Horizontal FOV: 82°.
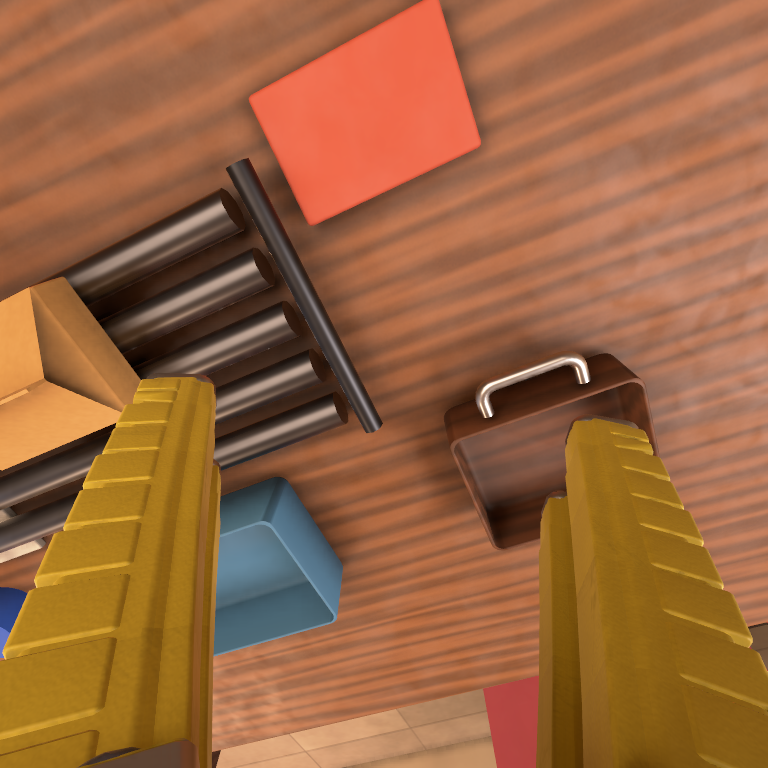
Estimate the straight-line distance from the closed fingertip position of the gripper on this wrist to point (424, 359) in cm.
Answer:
20.8

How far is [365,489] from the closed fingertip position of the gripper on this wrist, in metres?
0.270

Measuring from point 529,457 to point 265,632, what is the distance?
29.3cm

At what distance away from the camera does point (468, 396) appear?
1.182 ft

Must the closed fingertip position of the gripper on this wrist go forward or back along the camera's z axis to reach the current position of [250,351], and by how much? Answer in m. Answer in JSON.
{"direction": "forward", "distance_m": 0.174}

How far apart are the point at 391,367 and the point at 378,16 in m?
0.220

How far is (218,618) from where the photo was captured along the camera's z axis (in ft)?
1.496

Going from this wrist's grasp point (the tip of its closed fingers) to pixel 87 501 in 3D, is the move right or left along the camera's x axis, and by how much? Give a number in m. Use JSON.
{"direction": "left", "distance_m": 0.056}

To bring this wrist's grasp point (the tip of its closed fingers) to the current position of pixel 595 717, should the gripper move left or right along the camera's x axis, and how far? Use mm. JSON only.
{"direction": "right", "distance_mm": 29}

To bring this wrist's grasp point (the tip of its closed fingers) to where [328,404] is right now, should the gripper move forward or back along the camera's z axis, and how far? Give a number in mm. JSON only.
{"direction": "forward", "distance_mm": 194}

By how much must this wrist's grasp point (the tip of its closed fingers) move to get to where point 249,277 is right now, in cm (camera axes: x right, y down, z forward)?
(-9.1, -9.4, 14.8)

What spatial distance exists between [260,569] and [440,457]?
22.2 centimetres

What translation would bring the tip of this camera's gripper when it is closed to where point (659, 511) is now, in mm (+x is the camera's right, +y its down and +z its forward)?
(58, 4, -49)

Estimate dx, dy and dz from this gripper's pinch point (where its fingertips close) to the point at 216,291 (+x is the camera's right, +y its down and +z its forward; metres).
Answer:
(-0.114, -0.085, 0.152)

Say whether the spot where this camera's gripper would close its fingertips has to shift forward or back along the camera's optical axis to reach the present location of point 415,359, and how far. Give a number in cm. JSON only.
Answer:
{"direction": "forward", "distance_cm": 20.2}

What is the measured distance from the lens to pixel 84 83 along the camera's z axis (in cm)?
27.0

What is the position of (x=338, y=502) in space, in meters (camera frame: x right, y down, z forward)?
(-0.042, 0.110, 0.411)

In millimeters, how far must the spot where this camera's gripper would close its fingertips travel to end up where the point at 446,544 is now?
322

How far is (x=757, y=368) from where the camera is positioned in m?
0.346

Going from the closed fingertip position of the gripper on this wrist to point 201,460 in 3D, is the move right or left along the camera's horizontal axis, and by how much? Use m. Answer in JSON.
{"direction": "left", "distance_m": 0.042}
